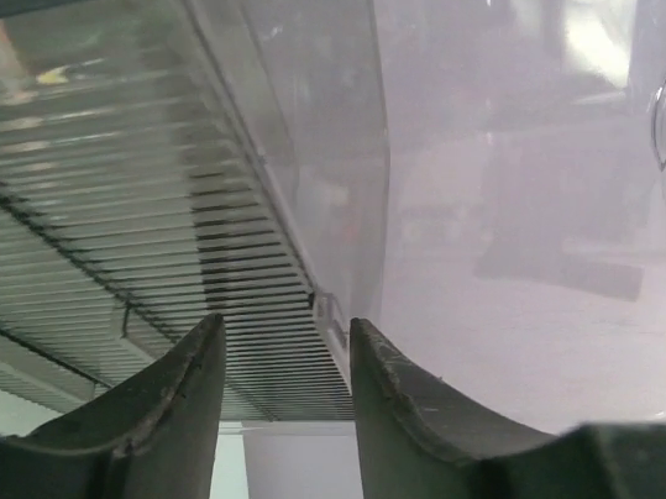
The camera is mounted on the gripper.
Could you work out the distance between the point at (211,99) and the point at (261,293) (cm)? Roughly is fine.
6 cm.
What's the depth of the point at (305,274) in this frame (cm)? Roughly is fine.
13 cm.
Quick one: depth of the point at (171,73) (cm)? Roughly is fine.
8 cm.
